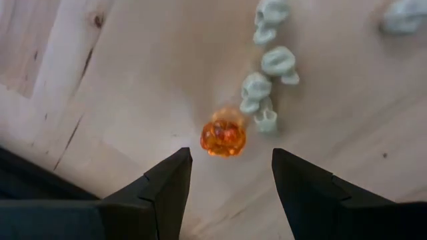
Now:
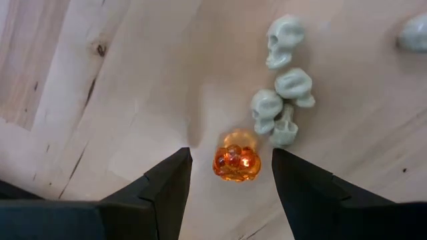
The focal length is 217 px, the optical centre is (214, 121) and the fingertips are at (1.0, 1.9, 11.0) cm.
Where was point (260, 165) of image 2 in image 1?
[244, 140]
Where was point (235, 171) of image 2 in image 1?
[221, 146]
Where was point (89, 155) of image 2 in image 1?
[85, 125]
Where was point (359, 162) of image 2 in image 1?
[340, 146]
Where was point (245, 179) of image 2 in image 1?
[231, 154]
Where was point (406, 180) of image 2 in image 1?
[385, 164]
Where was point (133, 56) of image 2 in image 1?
[128, 29]
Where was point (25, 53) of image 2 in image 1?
[26, 22]
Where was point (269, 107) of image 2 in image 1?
[260, 89]
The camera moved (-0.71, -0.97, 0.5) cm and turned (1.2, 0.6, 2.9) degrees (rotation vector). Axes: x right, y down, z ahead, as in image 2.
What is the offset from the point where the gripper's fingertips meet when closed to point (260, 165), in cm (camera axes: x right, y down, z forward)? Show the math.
In image 1: (244, 140)
Lens distortion: small
With the camera's turn undone = (244, 140) rotated by (-1.2, -0.6, -2.9) degrees = (243, 143)
Shift in y = 143 - 165 = -22 px
Pixels from centre = 143 - 121 = 22 px
Depth = (focal length * move down - pixels from centre * move ahead) / shift = (217 * (-0.97) - 22 * 0.5) / (-22) = (-210.49 - 11) / (-22) = -221.49 / (-22) = 10.1 cm
Right of the camera = (x - centre x) * depth / focal length = (260 - 214) * 10.1 / 217 = 2.1 cm
Down from the camera = (y - centre y) * depth / focal length = (165 - 121) * 10.1 / 217 = 2.0 cm
From the fingertips = (right, down, depth) - fingertips = (2.1, 2.0, 10.1) - (1.0, 1.9, 11.0) = (1.1, 0.1, -0.9) cm
If I closed now, would that point be between the fingertips? yes
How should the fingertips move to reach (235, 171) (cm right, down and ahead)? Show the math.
In image 1: (221, 146)
Lens distortion: small
With the camera's turn undone = (221, 146) rotated by (-1.2, -0.6, -2.9) degrees = (220, 150)
Shift in y = 150 - 171 = -21 px
Pixels from centre = 150 - 121 = 29 px
Depth = (focal length * move down - pixels from centre * move ahead) / shift = (217 * (-0.97) - 29 * 0.5) / (-21) = (-210.49 - 14.5) / (-21) = -224.99 / (-21) = 10.7 cm
Right of the camera = (x - centre x) * depth / focal length = (235 - 214) * 10.7 / 217 = 1.0 cm
Down from the camera = (y - centre y) * depth / focal length = (171 - 121) * 10.7 / 217 = 2.5 cm
From the fingertips = (right, down, depth) - fingertips = (1.0, 2.5, 10.7) - (1.0, 1.9, 11.0) = (0.0, 0.6, -0.3) cm
If I closed now, would that point be between the fingertips? yes
